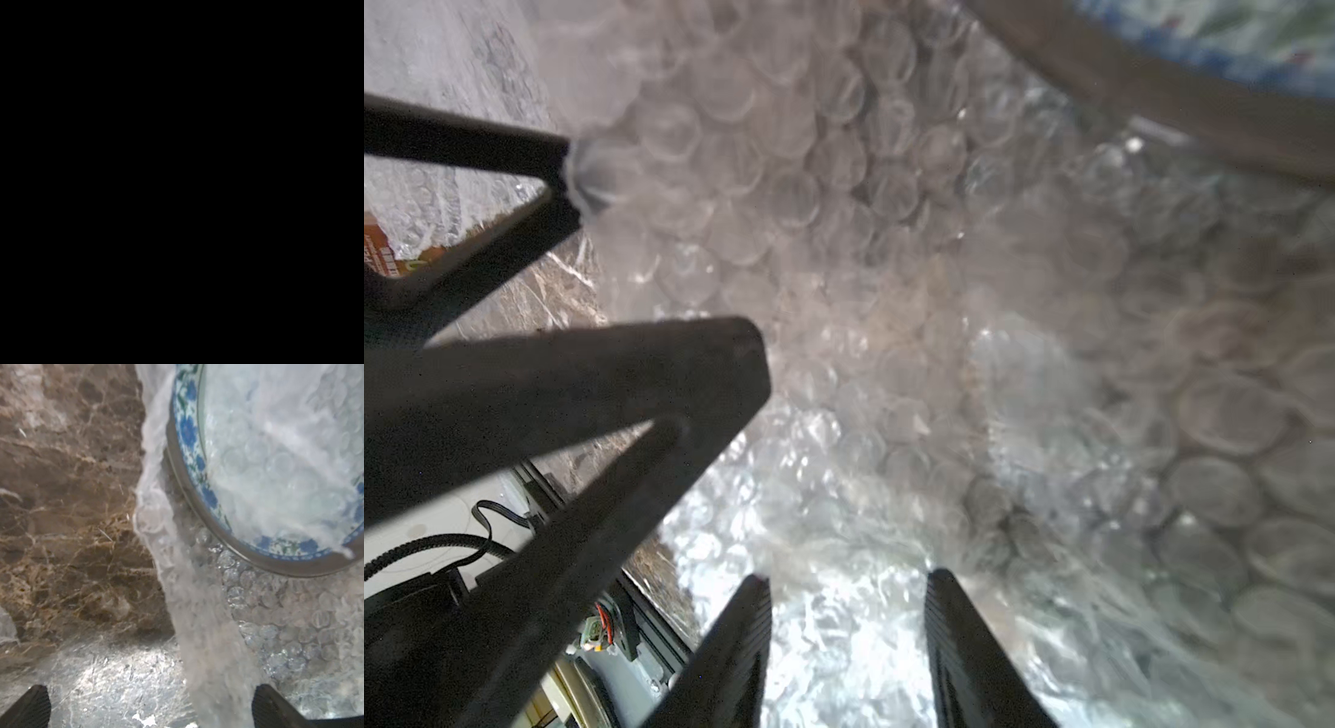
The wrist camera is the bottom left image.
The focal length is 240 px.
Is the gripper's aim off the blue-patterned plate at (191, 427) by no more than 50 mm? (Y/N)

N.

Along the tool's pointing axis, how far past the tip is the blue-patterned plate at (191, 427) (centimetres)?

6 cm.

